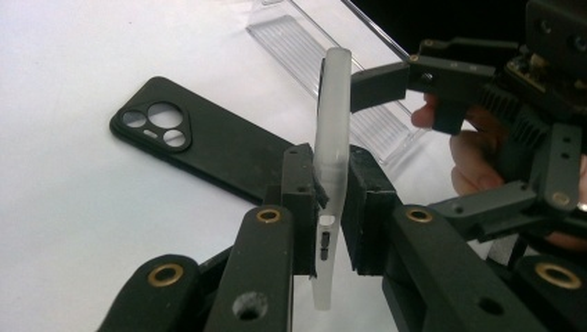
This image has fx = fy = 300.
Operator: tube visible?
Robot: no
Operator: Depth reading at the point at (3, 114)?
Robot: It's about 8.7 inches away.
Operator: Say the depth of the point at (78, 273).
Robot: Around 7.5 inches.
